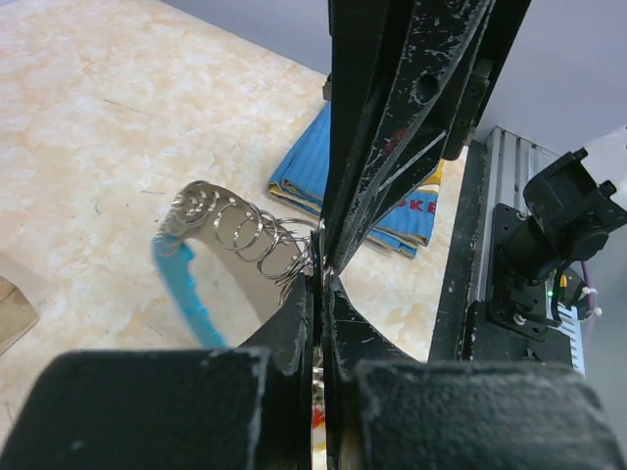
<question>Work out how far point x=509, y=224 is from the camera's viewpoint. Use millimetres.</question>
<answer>507 mm</answer>
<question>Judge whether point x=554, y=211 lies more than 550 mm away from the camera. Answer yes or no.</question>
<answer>No</answer>
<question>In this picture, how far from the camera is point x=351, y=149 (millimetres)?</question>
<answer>143 mm</answer>
